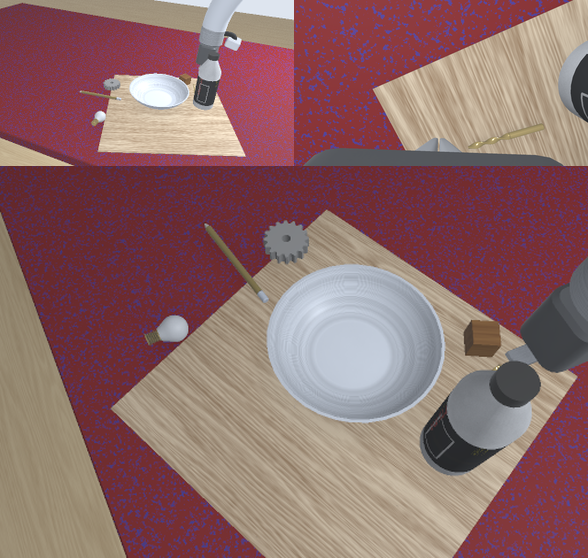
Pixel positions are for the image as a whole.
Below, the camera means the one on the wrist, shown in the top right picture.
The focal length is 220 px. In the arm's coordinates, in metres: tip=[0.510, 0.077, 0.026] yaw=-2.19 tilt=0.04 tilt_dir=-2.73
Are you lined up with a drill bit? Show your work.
Drill bit: at (509, 136)
Where the gripper would land: (438, 121)
Error right in the picture: about 0.052 m
Error up in the picture: about -0.009 m
Picture right, in the arm's axes = (cos(yaw), sin(yaw)) = (cos(-2.19), sin(-2.19)) = (-0.580, -0.814)
Picture up, in the arm's axes = (-sin(yaw), cos(yaw)) = (0.814, -0.580)
Move = error right * picture right + error up * picture up = 0.052 * (-0.580, -0.814) + (-0.009) * (0.814, -0.580) = (-0.037, -0.037) m
Target = tip + move = (0.510, 0.077) + (-0.037, -0.037) = (0.473, 0.040) m
Distance to move = sqrt((-0.037)^2 + (-0.037)^2) = 0.052 m
Lined up (within 0.02 m)? 0.052 >= 0.02, so no
